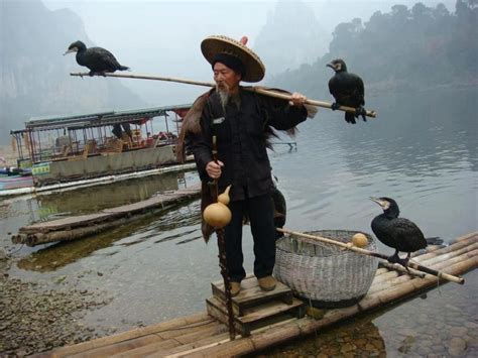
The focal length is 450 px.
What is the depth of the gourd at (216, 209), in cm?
419.5
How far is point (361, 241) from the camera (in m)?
4.78
